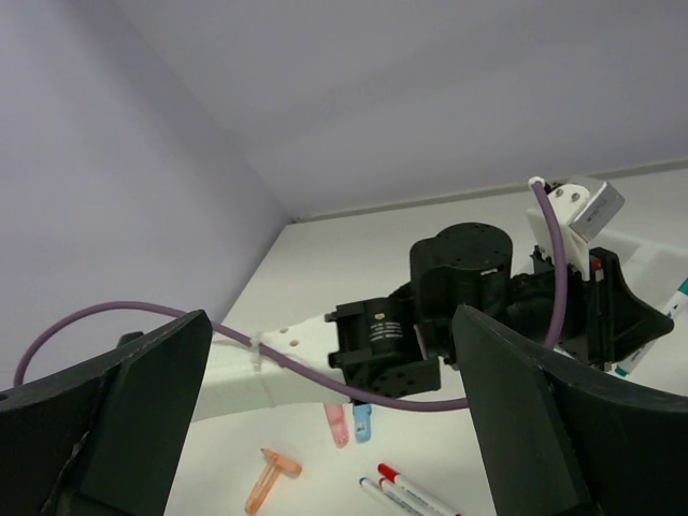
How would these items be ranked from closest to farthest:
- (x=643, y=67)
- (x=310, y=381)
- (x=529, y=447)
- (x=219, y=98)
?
(x=529, y=447) → (x=310, y=381) → (x=643, y=67) → (x=219, y=98)

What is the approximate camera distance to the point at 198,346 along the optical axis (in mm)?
137

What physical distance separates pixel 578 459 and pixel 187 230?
38.66 inches

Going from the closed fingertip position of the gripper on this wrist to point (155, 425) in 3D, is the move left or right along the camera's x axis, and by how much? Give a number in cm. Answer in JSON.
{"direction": "left", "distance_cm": 4.3}

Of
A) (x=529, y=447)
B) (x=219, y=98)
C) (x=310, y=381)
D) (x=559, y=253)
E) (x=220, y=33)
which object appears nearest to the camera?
(x=529, y=447)

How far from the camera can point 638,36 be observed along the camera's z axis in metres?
0.549

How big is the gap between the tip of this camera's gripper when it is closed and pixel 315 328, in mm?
209

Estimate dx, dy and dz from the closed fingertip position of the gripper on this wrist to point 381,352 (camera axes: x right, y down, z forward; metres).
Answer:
(0.031, 0.049, 0.169)

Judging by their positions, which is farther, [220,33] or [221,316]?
[221,316]

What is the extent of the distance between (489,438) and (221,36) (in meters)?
0.894

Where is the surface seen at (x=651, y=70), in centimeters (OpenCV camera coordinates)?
(41.7, -26.0, 57.3)

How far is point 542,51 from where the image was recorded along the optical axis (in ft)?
2.003

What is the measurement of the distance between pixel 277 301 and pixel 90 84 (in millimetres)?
562

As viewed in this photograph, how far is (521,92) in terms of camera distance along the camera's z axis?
67.3 centimetres

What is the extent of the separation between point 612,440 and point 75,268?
2.986 ft

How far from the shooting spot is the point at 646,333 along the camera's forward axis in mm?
347

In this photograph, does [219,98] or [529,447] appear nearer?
[529,447]

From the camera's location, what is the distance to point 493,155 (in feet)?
2.574

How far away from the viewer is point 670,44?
1.776 ft

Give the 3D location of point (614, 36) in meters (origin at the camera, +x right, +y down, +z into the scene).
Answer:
(0.358, -0.301, 0.560)

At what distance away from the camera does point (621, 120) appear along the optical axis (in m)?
0.641

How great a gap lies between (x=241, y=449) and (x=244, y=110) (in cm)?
70.1

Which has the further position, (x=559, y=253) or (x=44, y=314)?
(x=44, y=314)

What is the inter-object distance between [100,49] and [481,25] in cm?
71.4

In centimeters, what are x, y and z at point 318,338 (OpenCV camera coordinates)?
(-2.2, 6.2, 34.4)

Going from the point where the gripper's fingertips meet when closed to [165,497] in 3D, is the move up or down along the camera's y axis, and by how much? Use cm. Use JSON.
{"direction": "down", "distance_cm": 4.4}

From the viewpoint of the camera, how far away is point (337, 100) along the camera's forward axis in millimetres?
831
